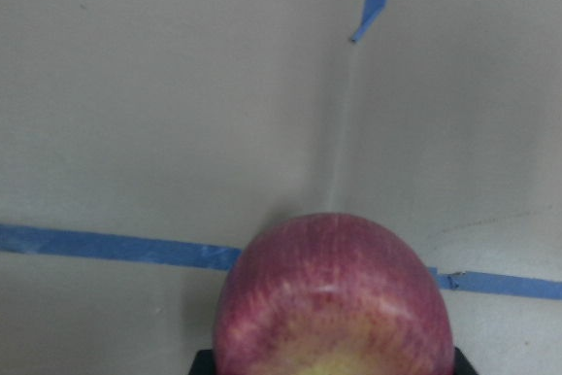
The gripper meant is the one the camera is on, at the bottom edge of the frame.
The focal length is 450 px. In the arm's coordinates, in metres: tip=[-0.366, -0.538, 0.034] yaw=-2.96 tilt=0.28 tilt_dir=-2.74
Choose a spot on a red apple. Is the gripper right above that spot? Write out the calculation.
Red apple: pixel (332, 336)
Going straight down, the gripper lands at: (325, 366)
Gap right in the picture ≈ -0.007 m
Gap up in the picture ≈ 0.020 m
Picture right, in the arm's axes = (cos(yaw), sin(yaw)) = (cos(-2.96), sin(-2.96)) = (-0.984, -0.181)
Picture up, in the arm's axes = (-sin(yaw), cos(yaw)) = (0.181, -0.984)
Move = gap right × picture right + gap up × picture up = -0.007 × (-0.984, -0.181) + 0.020 × (0.181, -0.984) = (0.011, -0.018) m
Goal = tip + move = (-0.366, -0.538) + (0.011, -0.018) = (-0.355, -0.556) m
Distance to move = √(0.011² + (-0.018)²) = 0.021 m
Lined up (within 0.02 m)? 0.021 ≥ 0.02, so no
